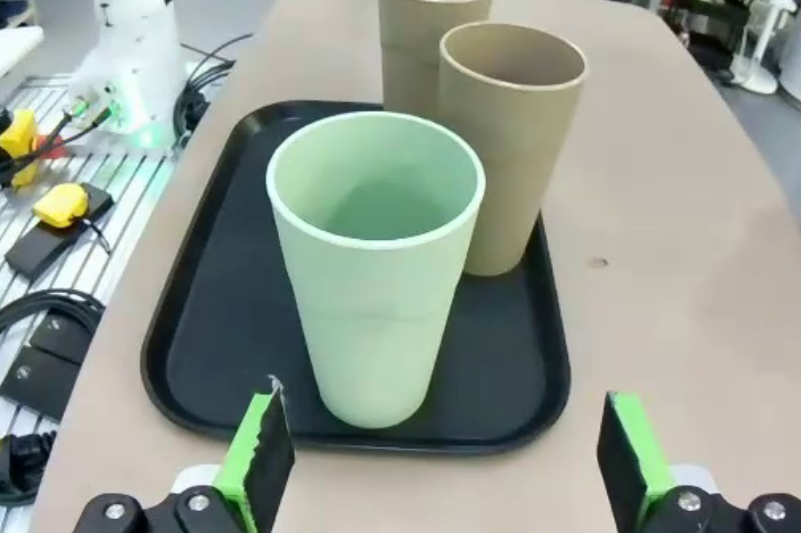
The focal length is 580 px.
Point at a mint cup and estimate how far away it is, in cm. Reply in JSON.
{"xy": [378, 266], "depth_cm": 20.6}
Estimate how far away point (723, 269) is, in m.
0.436
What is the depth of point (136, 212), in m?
0.633
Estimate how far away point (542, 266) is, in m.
0.401
